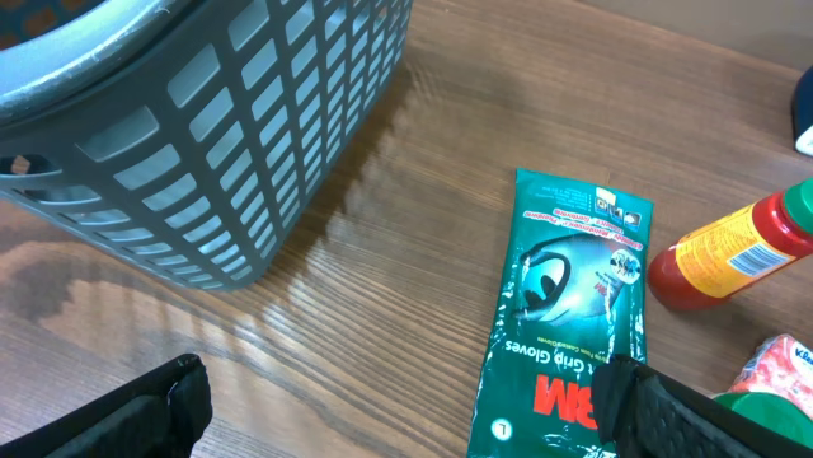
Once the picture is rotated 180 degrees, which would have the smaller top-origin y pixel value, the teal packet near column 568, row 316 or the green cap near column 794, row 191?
the teal packet
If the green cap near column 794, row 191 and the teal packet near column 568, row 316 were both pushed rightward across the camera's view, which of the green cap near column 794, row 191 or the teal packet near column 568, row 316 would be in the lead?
the green cap
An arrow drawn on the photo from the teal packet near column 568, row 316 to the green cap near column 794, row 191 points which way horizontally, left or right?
right
